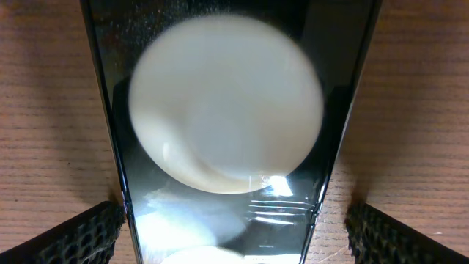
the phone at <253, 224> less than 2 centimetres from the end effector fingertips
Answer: yep
